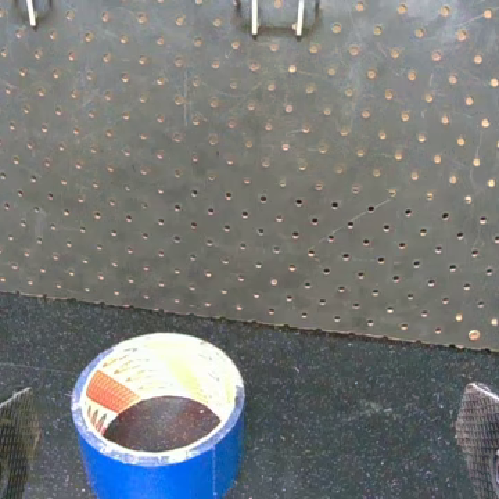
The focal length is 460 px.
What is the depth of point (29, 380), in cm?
31.5
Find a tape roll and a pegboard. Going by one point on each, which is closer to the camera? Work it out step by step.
Tape roll: at (164, 365), depth ≈ 28.2 cm
Pegboard: at (405, 173), depth ≈ 31.3 cm
Compare the depths: 28.2 < 31.3
Closer to the camera: tape roll
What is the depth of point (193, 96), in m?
0.319
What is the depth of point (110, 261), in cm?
37.9
